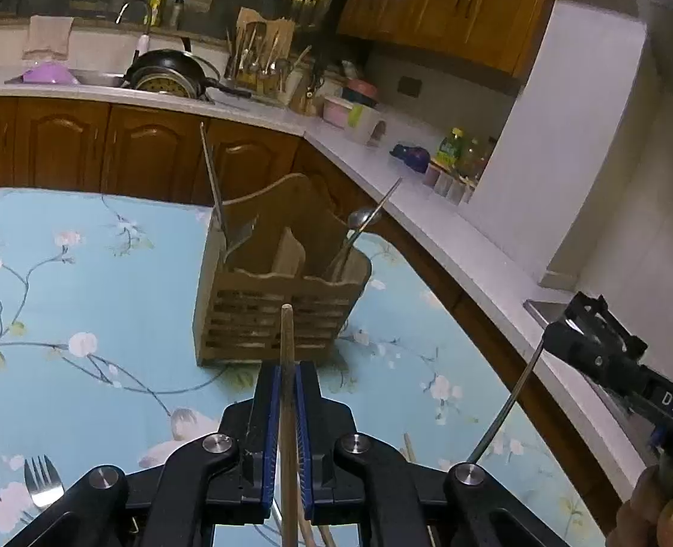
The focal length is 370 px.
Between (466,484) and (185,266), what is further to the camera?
(185,266)

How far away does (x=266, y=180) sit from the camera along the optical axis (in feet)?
4.581

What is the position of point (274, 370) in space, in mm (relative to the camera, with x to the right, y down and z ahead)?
(-20, 32, 117)

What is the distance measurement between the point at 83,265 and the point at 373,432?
38.6cm

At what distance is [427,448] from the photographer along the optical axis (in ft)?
1.192

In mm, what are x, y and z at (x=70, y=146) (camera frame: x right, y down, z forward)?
(-890, -448, 971)

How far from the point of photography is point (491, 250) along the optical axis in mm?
913

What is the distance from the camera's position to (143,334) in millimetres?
337

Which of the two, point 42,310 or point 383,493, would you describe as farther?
point 42,310

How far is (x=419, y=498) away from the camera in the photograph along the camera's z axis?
2.51 inches

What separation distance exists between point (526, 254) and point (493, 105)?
0.695m

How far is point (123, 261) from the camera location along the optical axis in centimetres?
41.0

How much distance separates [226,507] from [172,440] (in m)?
0.241

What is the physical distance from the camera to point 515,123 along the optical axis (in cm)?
92.3

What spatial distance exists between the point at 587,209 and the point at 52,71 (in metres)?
1.797

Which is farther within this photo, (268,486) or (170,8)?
(170,8)

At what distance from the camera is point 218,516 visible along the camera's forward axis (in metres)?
0.064

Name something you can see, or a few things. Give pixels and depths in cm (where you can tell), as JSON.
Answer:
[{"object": "slatted wooden utensil holder", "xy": [279, 298]}, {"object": "loose fork", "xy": [40, 478], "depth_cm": 17.1}, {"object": "spoon", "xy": [361, 218], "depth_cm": 38.8}, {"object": "flowered blue tablecloth", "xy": [60, 305], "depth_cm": 30.9}, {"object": "wooden chopstick", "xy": [287, 461]}, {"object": "pan", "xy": [165, 71], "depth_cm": 106.8}]
